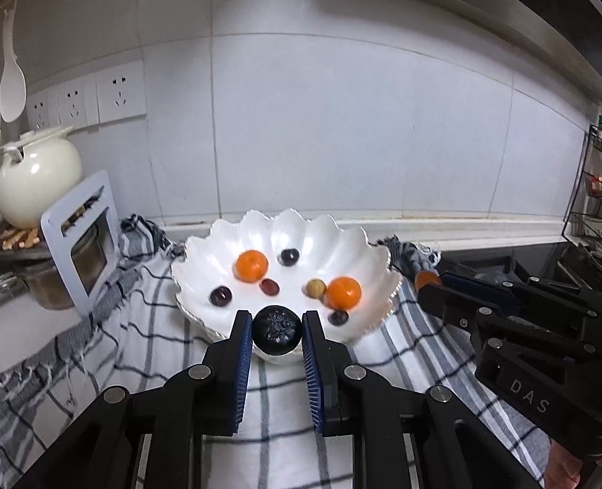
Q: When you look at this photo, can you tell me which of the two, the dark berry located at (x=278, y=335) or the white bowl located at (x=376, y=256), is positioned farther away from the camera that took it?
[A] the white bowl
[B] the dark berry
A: A
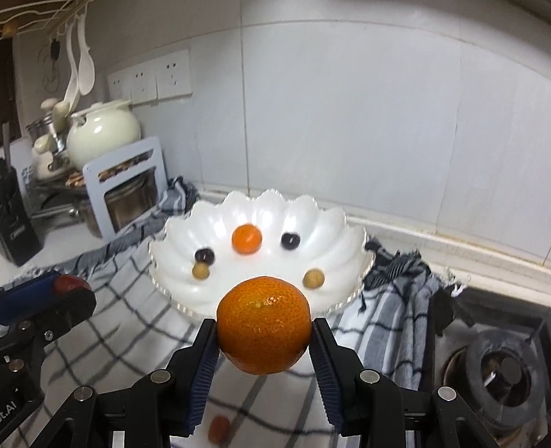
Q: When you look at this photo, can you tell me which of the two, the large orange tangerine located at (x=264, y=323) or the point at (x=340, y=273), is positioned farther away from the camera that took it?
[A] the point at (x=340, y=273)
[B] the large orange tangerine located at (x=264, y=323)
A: A
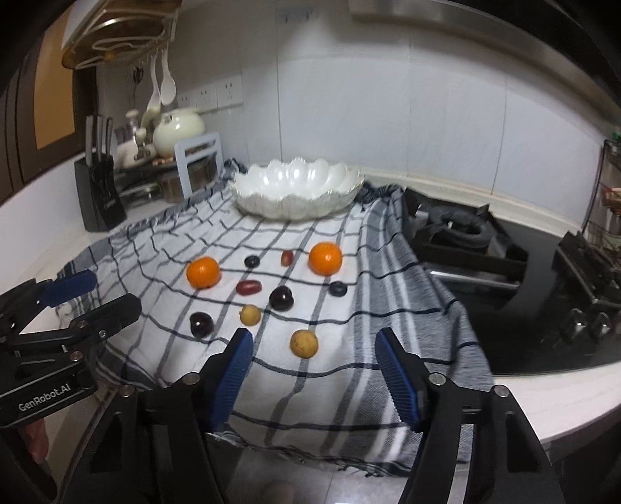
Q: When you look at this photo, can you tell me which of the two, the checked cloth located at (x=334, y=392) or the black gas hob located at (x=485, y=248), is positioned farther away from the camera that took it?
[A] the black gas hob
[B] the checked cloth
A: A
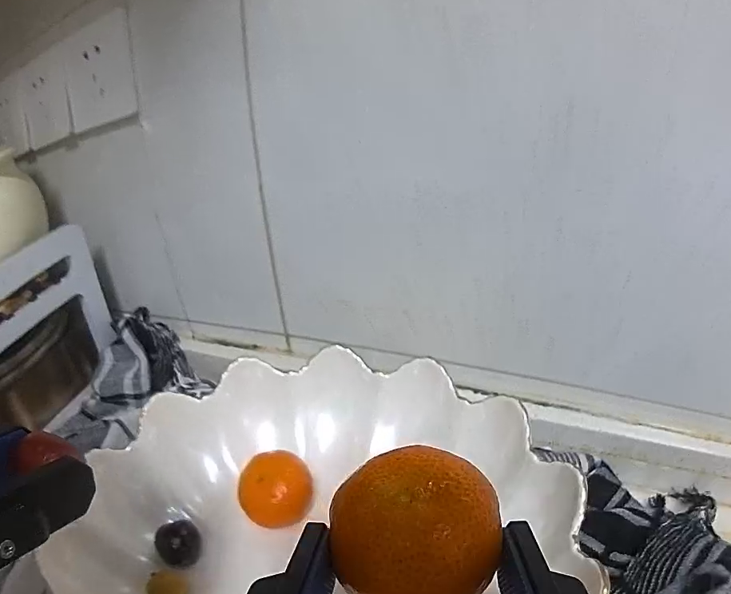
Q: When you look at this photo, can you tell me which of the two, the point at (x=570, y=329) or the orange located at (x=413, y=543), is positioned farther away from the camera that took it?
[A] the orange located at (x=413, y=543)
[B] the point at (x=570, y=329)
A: B
